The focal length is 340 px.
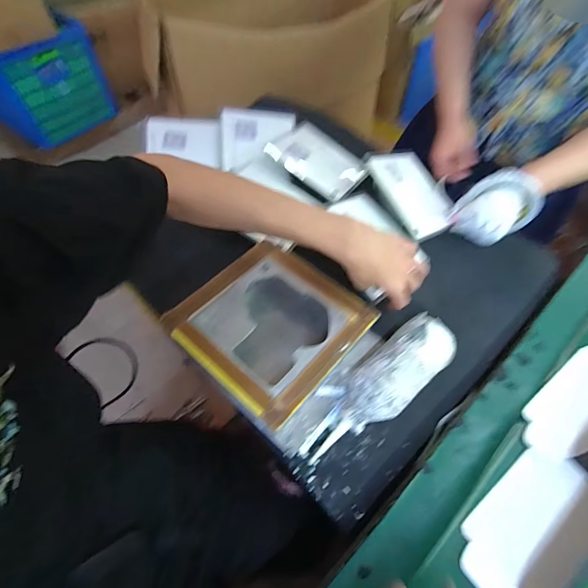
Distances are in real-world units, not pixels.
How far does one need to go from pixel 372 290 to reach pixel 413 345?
0.376 feet

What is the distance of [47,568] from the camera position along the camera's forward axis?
1.115ft

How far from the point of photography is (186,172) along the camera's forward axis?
1.226 feet

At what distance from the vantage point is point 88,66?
159.4 cm

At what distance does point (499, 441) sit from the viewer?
15.12 inches

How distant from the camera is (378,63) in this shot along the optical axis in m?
0.890

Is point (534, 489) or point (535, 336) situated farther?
point (535, 336)

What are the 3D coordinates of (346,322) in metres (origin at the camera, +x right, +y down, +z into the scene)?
(0.072, 0.039, 0.442)

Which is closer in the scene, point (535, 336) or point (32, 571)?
point (32, 571)

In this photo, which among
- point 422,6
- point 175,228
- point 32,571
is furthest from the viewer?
point 422,6

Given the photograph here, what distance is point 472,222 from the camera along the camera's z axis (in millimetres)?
559

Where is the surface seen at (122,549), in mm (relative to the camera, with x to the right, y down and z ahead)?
(-193, 291, 377)

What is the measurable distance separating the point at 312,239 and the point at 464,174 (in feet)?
1.323

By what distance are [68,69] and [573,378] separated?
6.766 ft

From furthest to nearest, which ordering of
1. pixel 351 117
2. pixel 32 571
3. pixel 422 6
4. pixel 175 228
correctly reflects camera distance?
pixel 422 6 > pixel 351 117 > pixel 175 228 > pixel 32 571

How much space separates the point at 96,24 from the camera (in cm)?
175.3

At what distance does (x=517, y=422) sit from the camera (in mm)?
398

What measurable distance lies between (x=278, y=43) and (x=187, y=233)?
0.472m

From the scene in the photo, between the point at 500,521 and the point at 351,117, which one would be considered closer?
the point at 500,521

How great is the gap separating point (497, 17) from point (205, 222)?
0.594m

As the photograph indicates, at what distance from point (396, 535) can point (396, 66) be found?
214.0 centimetres

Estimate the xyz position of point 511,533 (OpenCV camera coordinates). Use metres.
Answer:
(0.234, 0.257, 0.339)

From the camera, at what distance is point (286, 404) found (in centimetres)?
38.3
